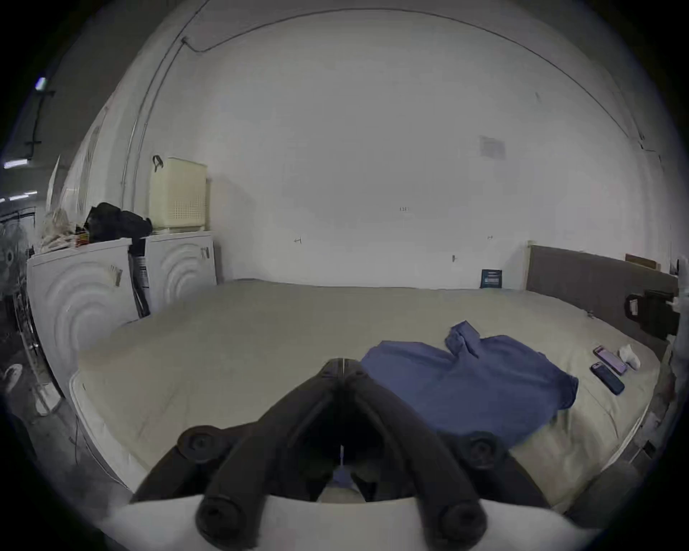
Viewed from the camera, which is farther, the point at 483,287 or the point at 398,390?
the point at 483,287

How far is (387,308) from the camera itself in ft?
2.687

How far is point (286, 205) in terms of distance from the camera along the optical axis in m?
1.203

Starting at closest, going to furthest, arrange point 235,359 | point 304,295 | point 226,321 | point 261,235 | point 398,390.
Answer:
point 398,390 < point 235,359 < point 226,321 < point 304,295 < point 261,235

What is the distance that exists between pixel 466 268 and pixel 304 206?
3.598 ft

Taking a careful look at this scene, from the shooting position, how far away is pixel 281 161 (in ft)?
3.764

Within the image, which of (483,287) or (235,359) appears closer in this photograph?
(235,359)

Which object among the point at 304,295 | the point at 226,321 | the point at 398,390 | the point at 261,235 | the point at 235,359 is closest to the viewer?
the point at 398,390

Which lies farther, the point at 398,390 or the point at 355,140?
the point at 355,140

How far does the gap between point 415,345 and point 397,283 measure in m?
0.762

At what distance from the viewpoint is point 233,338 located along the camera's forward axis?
0.520 metres

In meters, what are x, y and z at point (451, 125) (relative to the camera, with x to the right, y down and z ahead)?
(0.698, -0.994, 0.977)

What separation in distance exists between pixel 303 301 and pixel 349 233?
523mm

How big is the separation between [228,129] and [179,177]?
561 mm

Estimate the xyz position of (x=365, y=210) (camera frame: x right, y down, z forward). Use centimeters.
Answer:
(12.3, -38.8, 116.1)

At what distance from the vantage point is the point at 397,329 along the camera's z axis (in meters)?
0.617

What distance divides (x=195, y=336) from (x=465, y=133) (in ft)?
5.758

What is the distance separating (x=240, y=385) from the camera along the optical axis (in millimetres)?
340

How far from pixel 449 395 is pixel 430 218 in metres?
1.044

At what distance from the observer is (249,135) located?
3.672 feet

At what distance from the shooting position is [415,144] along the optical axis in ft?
3.414

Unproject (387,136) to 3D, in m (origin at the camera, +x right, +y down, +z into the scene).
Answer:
(0.261, -0.860, 1.049)

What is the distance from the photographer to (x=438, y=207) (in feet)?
3.638
